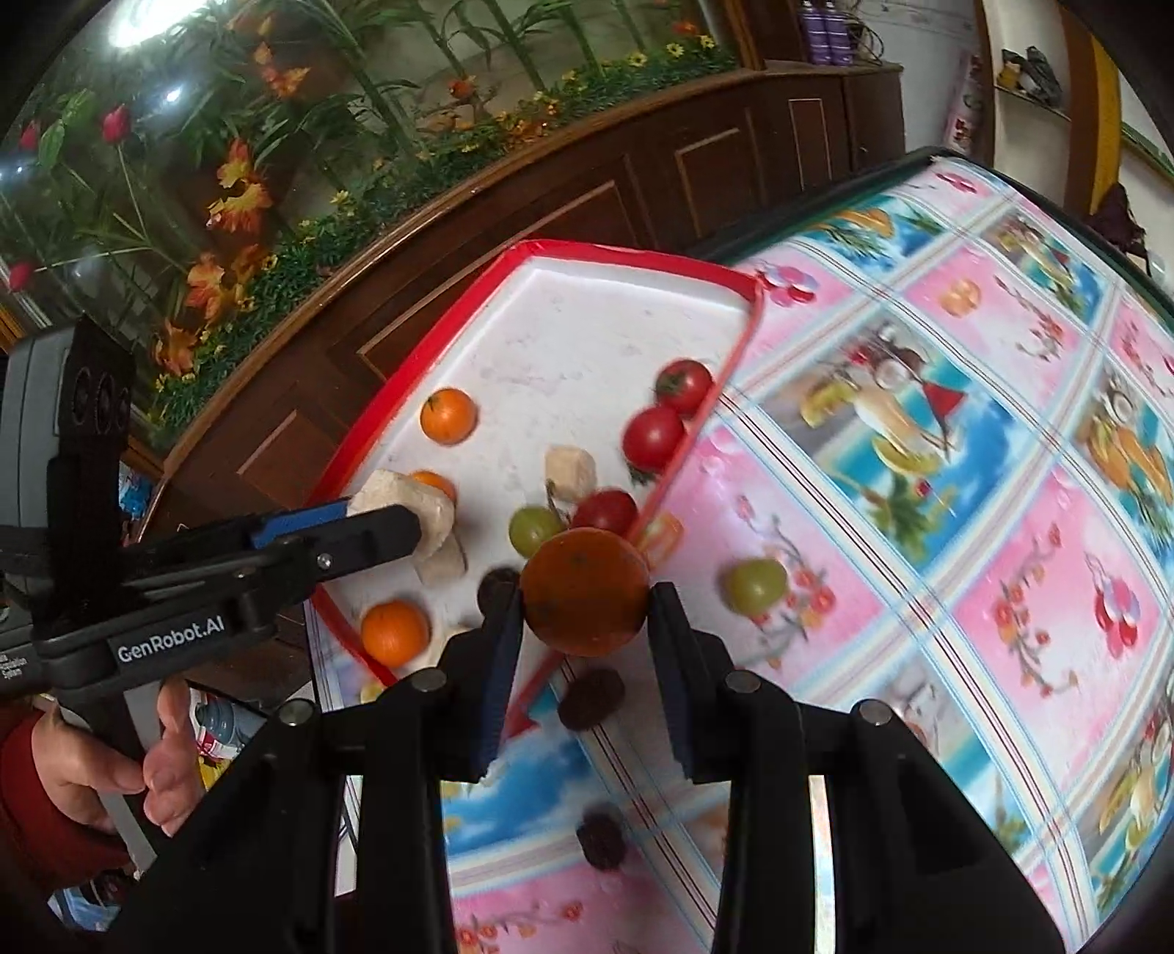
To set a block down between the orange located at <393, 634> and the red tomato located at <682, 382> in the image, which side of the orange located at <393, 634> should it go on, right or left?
Right
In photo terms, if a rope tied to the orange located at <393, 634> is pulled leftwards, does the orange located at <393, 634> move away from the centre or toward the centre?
Away from the centre
